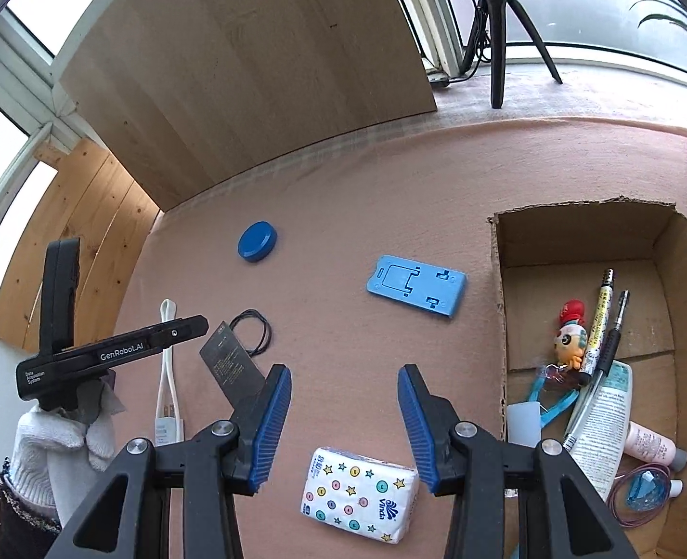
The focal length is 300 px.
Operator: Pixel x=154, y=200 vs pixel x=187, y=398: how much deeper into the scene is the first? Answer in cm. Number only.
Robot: 21.5
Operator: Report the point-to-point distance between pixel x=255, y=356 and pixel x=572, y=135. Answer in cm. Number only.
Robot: 40.9
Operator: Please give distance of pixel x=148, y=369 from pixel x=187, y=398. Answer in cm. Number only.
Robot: 11.9
